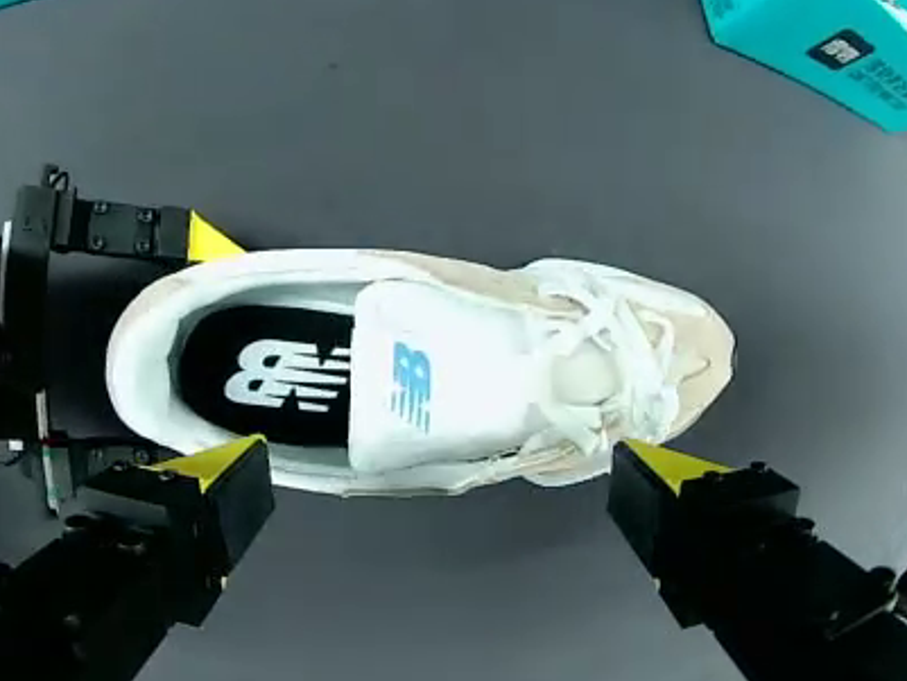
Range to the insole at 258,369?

That's 187mm.

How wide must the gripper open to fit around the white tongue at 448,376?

That'd be about 51mm.

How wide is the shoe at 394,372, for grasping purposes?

Maybe 77mm.

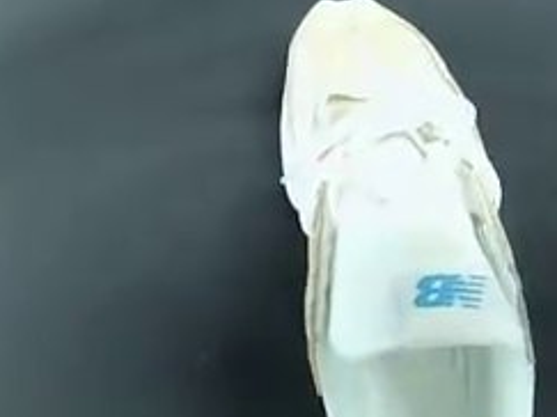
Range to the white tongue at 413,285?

That's 144mm.

